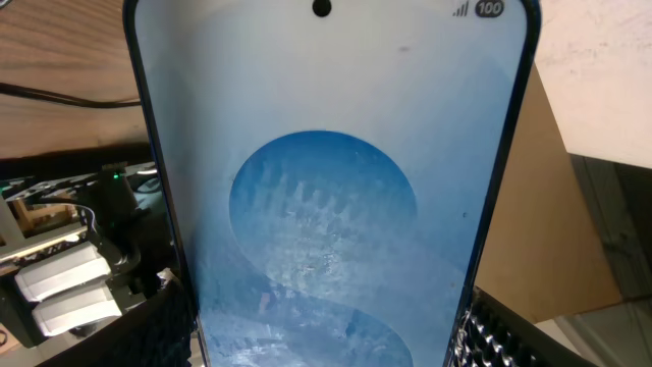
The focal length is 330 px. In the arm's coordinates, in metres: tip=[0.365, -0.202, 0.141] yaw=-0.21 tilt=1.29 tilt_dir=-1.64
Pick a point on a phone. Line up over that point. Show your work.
Phone: at (331, 106)
Where the gripper would land: (325, 301)
Gap right in the picture: about 0.023 m
Gap up in the picture: about 0.020 m
Picture right, in the arm's axes = (cos(yaw), sin(yaw)) = (cos(-0.21), sin(-0.21)) = (0.978, -0.208)
Picture up, in the arm's axes = (-sin(yaw), cos(yaw)) = (0.208, 0.978)
Move = gap right * picture right + gap up * picture up = 0.023 * (0.978, -0.208) + 0.020 * (0.208, 0.978) = (0.027, 0.015) m
New position = tip + move = (0.365, -0.202) + (0.027, 0.015) = (0.392, -0.187) m
Distance to move = sqrt(0.027^2 + 0.015^2) = 0.031 m
Lined up before moving (within 0.02 m)? 0.031 >= 0.02, so no
